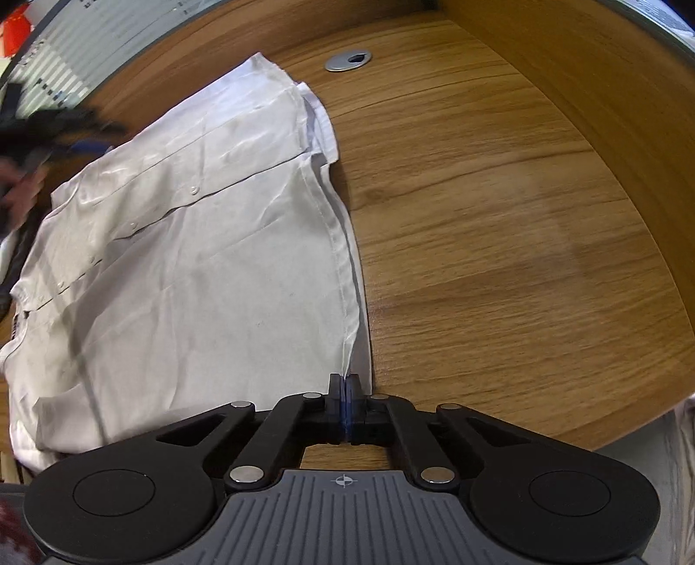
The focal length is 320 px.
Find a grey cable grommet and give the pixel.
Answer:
(348,61)

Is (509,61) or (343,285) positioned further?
(509,61)

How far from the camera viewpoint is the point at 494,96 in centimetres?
23.7

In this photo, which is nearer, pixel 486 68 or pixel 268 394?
pixel 268 394

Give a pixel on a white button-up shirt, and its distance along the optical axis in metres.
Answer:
(196, 261), 0.251 metres

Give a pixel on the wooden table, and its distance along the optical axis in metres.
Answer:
(500, 217), 0.191 metres

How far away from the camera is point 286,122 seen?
0.963 ft

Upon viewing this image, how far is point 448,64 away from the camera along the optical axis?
275 mm

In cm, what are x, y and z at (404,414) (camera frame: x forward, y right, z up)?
(9.0, 1.6, -3.2)

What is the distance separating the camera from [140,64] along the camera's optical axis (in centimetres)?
36.5

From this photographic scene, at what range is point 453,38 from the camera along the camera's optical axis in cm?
30.0

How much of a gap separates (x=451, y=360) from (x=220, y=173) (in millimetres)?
274

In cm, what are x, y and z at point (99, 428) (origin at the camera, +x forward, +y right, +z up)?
(21.2, -22.0, -11.1)

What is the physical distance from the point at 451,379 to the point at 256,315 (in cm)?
12.9

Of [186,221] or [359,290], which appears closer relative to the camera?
[359,290]

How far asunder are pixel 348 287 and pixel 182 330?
0.133 meters

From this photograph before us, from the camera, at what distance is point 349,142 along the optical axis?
0.257m

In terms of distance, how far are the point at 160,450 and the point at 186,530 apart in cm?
2.7

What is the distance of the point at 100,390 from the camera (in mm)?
234

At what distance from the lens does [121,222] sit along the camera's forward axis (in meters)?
0.330
